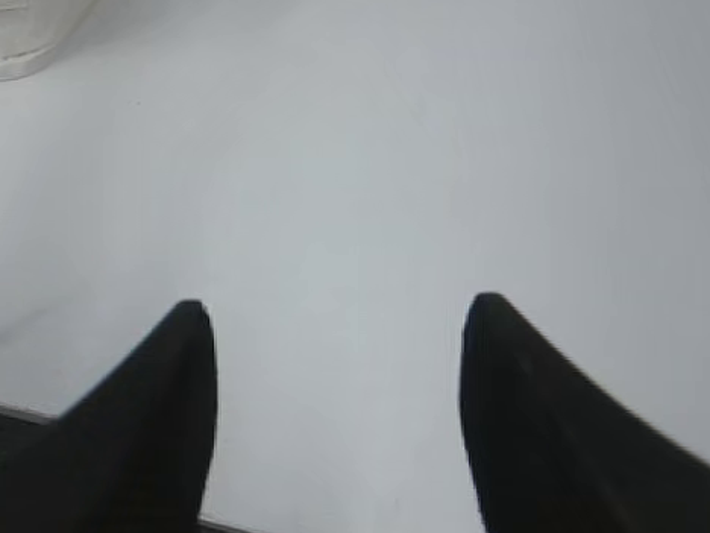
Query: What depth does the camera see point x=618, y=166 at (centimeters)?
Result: Depth: 40.8 cm.
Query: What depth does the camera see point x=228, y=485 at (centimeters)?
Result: Depth: 32.4 cm.
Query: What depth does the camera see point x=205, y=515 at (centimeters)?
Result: Depth: 31.9 cm.
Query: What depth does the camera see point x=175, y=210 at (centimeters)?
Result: Depth: 38.9 cm.
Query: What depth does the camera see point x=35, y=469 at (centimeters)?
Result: Depth: 7.6 cm.
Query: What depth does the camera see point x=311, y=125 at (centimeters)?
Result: Depth: 41.8 cm.
